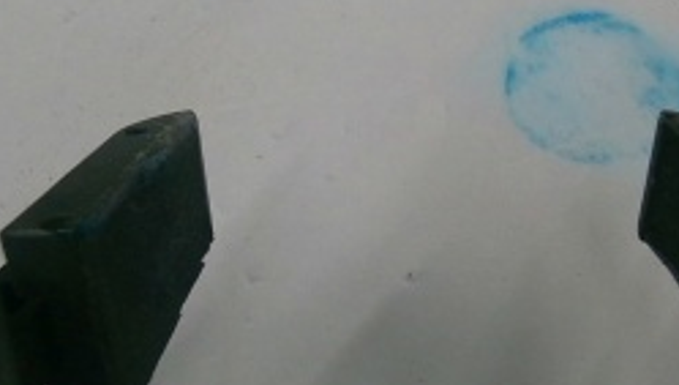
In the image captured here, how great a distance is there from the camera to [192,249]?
99 mm

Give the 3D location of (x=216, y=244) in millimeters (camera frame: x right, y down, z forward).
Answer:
(-29, 12, 147)

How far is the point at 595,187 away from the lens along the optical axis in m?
0.130

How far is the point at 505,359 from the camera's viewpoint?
11.6cm

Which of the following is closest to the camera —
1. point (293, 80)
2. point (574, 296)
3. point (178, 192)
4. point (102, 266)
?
point (102, 266)

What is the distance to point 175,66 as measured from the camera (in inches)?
7.18

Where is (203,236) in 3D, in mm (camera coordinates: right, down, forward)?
(-23, 7, 105)

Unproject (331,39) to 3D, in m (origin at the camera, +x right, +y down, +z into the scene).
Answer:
(-0.002, -0.045, 0.174)

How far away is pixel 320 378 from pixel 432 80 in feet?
0.267

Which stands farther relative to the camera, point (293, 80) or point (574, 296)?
point (293, 80)

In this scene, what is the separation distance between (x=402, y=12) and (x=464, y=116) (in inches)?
1.71

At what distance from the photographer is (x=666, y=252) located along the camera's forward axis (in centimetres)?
9.2

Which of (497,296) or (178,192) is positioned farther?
(497,296)

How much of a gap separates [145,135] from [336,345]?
0.060 metres

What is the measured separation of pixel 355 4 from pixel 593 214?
0.314 ft

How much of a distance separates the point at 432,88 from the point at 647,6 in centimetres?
6.4

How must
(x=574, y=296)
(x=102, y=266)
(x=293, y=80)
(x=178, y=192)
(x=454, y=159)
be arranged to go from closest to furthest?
(x=102, y=266), (x=178, y=192), (x=574, y=296), (x=454, y=159), (x=293, y=80)

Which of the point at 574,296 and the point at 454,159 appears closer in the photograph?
the point at 574,296

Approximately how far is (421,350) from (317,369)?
0.87 inches

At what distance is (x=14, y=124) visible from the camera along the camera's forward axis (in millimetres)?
185

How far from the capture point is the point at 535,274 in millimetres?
124

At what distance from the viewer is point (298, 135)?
158 millimetres

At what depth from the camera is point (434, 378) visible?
11.8cm
